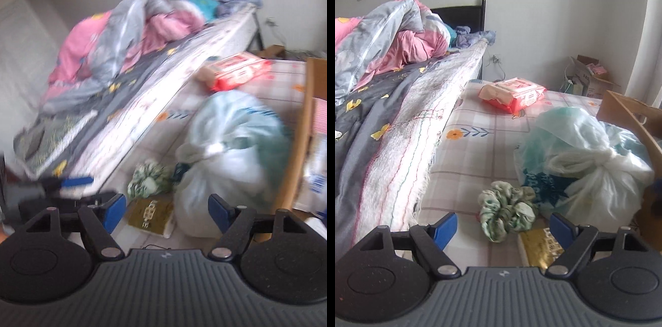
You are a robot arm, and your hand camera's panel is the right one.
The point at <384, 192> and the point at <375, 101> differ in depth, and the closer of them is the point at <384, 192>.
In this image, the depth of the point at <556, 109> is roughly 30.6 centimetres.
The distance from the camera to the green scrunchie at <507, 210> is 23.9 centimetres.
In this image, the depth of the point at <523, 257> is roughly 20.1 centimetres.
